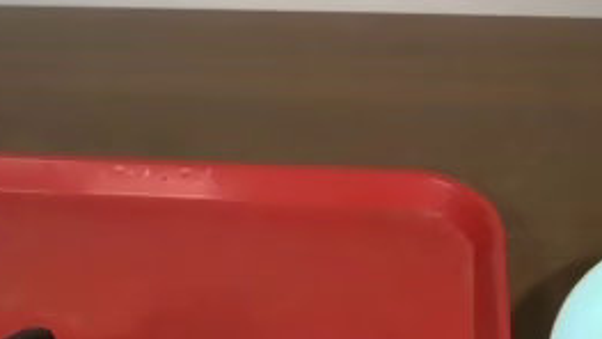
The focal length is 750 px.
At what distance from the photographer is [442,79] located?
51.2 centimetres

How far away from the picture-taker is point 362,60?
0.539m

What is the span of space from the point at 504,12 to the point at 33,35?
0.376 metres

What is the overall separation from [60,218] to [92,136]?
0.270 ft

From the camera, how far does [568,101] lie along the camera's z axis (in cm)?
47.4

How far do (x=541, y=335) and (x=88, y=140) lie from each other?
292mm

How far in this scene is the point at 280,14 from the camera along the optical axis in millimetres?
619

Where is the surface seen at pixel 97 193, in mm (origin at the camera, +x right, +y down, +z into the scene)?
(-107, 12, 423)

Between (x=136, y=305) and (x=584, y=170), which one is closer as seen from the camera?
(x=136, y=305)

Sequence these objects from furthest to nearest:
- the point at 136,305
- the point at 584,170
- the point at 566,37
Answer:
the point at 566,37 > the point at 584,170 > the point at 136,305

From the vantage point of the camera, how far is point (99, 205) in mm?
415

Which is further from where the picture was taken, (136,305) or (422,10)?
(422,10)

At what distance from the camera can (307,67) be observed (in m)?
0.537

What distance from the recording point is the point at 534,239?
0.365 metres

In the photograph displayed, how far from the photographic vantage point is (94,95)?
52.2 cm

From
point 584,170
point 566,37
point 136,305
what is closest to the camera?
point 136,305

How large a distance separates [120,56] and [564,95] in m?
0.322

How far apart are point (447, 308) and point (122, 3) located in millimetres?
443

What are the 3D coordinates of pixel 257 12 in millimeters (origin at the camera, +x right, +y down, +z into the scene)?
(-35, -132, 626)

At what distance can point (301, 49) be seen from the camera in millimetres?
563

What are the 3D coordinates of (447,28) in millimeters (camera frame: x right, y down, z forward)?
(117, -112, 577)

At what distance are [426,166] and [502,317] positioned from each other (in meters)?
0.136
